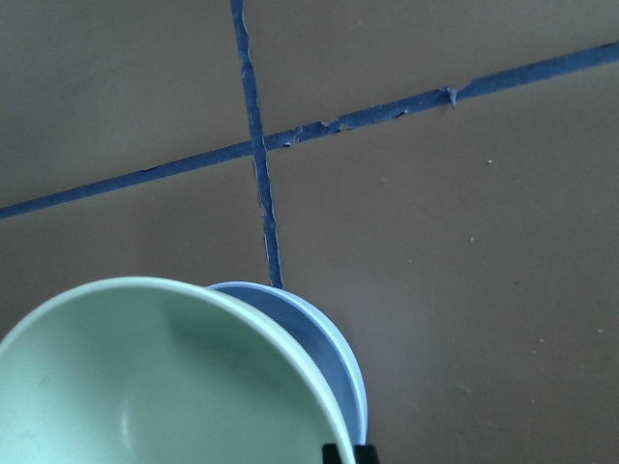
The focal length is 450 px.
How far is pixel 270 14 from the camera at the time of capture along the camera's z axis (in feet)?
0.98

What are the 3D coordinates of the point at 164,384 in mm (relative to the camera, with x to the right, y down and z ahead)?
(-63, 67, 195)

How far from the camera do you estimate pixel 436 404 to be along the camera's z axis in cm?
25.8

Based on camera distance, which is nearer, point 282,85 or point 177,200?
point 282,85

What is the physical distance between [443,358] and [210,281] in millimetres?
164

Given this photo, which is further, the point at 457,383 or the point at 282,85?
the point at 282,85

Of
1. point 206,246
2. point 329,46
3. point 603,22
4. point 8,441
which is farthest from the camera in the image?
point 206,246

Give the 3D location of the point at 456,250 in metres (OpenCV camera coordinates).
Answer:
(0.083, 0.011, 0.253)

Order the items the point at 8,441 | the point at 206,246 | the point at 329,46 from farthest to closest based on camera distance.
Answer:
the point at 206,246
the point at 329,46
the point at 8,441

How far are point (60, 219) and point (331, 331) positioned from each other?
10.13 inches

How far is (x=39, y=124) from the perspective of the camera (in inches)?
15.31

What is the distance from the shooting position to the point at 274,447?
7.42 inches

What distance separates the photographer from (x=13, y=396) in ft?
0.57

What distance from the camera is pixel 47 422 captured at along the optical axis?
0.597 ft

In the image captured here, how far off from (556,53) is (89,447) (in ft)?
0.96

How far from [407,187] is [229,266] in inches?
5.25

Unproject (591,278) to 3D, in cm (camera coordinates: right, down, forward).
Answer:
(14.3, 2.5, 22.7)

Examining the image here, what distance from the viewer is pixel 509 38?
0.24 m

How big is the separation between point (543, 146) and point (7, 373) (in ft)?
0.88

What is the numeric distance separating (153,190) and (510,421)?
0.922ft

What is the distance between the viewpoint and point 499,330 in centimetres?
24.4

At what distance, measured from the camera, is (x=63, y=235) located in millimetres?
377

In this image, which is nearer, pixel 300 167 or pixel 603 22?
pixel 603 22
